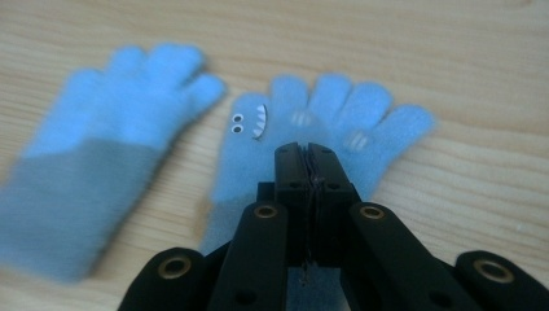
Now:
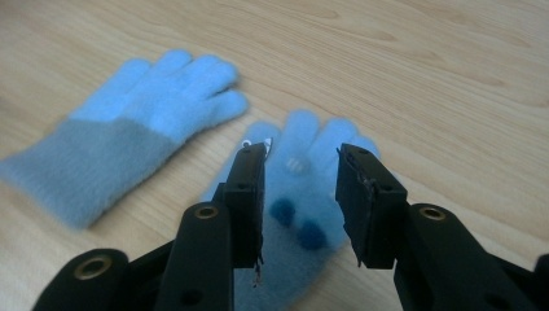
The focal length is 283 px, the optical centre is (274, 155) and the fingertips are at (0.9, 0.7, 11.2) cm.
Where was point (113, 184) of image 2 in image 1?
[101, 218]
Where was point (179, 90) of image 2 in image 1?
[143, 90]
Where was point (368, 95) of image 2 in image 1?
[348, 40]
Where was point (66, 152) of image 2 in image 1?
[30, 198]
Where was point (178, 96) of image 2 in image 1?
[143, 97]
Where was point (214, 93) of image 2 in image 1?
[184, 83]
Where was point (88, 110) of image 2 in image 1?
[43, 143]
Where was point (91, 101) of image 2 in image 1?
[42, 132]
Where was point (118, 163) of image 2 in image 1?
[99, 192]
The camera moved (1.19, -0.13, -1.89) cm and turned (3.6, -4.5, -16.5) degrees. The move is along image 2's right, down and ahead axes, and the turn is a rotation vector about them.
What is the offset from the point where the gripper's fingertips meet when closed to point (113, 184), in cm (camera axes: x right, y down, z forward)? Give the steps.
Same point in image 1: (101, 218)
Lens distortion: small
Corrected for the turn = (101, 218) rotated by (-3.6, 4.5, 16.5) degrees = (116, 186)
Parallax in x = 116 - 113 = 3 px, too small to triangulate
Depth ~ 13.7 cm
Right of the camera = (x - centre x) * depth / focal length = (113 - 274) * 13.7 / 283 = -7.8 cm
Down from the camera = (y - centre y) * depth / focal length = (184 - 155) * 13.7 / 283 = 1.4 cm
Offset = (right, down, depth) - fingertips = (-7.8, 1.4, 13.7) - (0.9, 0.7, 11.2) = (-8.7, 0.7, 2.5) cm
Between the fingers? no
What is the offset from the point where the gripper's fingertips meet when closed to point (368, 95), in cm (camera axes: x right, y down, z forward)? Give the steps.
Same point in image 1: (348, 40)
Lens distortion: small
Corrected for the turn = (348, 40) rotated by (-3.6, 4.5, 16.5) degrees = (398, 86)
Parallax in x = 398 - 368 = 30 px
Pixels from centre = 398 - 274 = 124 px
Depth = (focal length * move right - pixels from centre * move ahead) / parallax = (283 * 1.19 - 124 * (-1.89)) / 30 = (336.77 - (-234.36)) / 30 = 571.13 / 30 = 19.0 cm
Right of the camera = (x - centre x) * depth / focal length = (368 - 274) * 19.0 / 283 = 6.3 cm
Down from the camera = (y - centre y) * depth / focal length = (95 - 155) * 19.0 / 283 = -4.0 cm
Offset = (right, down, depth) - fingertips = (6.3, -4.0, 19.0) - (0.9, 0.7, 11.2) = (5.4, -4.7, 7.8) cm
Between the fingers? no
